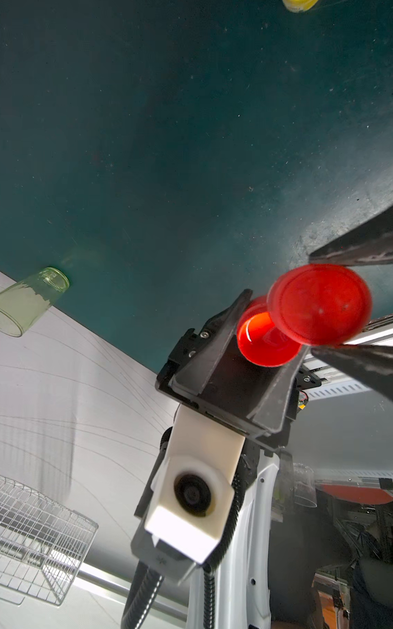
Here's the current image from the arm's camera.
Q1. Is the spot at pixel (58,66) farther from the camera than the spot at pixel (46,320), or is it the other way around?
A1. The spot at pixel (46,320)

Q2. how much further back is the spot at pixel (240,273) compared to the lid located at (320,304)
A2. 277 millimetres

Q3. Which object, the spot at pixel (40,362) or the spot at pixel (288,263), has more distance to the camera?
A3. The spot at pixel (40,362)

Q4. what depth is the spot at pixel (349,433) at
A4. 556 millimetres

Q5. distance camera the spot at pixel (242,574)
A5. 305 millimetres

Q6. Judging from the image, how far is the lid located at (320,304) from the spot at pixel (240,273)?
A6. 284 millimetres

